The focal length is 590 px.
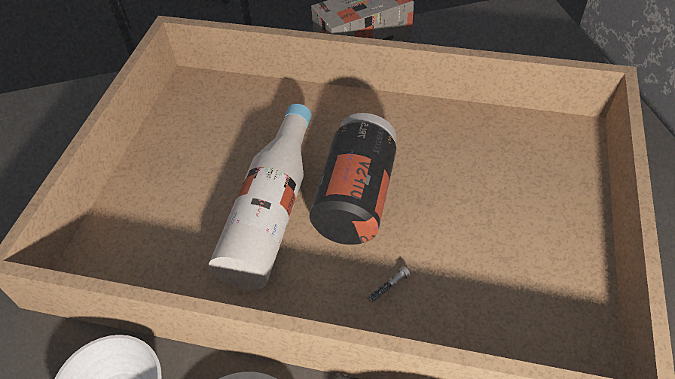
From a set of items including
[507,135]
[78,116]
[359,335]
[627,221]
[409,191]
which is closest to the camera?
[359,335]

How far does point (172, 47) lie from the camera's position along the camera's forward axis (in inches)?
31.87

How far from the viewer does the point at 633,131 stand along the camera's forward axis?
2.042ft

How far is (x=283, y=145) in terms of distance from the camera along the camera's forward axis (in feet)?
2.150

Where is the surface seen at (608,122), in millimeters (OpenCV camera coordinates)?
(329, -82, 719)

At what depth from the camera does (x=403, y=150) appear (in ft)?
2.349

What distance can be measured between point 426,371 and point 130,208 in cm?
38.2

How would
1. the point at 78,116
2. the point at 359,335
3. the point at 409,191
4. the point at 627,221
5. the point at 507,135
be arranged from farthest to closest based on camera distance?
the point at 78,116, the point at 507,135, the point at 409,191, the point at 627,221, the point at 359,335

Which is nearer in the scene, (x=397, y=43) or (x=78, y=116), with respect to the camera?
(x=397, y=43)

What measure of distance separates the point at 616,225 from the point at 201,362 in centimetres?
44.6

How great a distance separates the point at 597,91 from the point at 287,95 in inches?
15.15

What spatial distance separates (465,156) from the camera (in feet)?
2.314

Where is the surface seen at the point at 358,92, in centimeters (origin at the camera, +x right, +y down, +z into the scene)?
(2.7, -12.9, 78.4)

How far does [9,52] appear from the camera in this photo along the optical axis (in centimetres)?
215.3

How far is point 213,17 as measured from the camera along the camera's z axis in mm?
2235

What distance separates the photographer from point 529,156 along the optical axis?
2.303 feet

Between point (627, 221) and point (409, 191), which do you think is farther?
point (409, 191)

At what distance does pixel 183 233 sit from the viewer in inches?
25.66

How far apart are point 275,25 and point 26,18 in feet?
3.195

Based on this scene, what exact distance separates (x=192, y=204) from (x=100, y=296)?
17.2 centimetres

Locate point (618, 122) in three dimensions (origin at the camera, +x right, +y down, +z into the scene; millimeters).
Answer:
(320, -76, 674)

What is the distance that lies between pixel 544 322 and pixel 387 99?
13.61 inches

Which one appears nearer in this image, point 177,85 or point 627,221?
point 627,221
